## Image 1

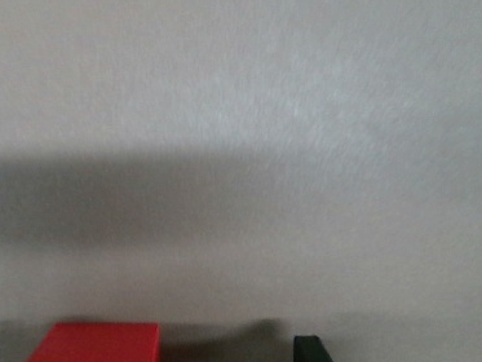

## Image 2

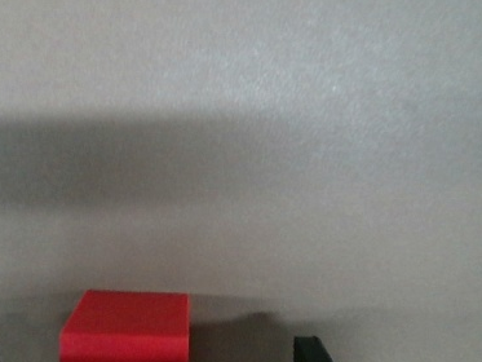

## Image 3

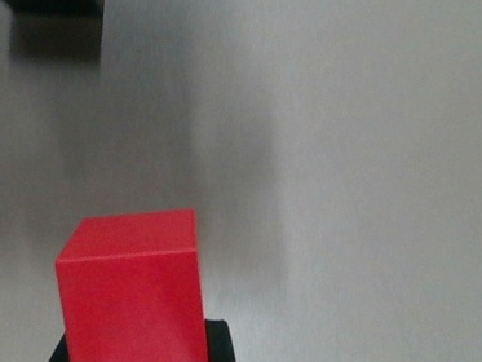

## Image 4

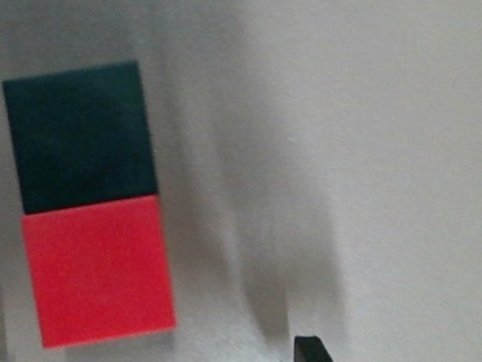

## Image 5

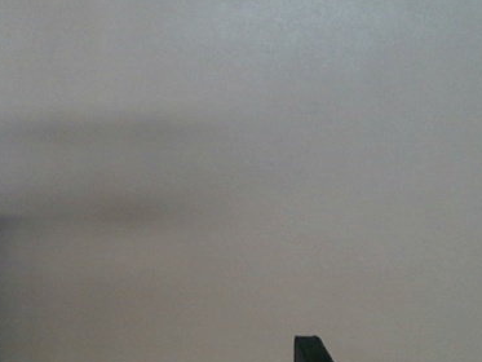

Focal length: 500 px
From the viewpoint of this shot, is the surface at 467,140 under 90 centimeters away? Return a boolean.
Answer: true
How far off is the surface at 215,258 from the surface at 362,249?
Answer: 17.8 centimeters
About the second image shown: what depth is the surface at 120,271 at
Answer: 15.9 centimeters
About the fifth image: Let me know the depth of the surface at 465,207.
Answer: 62.0 centimeters
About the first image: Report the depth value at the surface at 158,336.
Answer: 15.4 centimeters
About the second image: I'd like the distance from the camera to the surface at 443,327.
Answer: 17.3 centimeters
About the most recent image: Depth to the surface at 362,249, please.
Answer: 62.7 centimeters
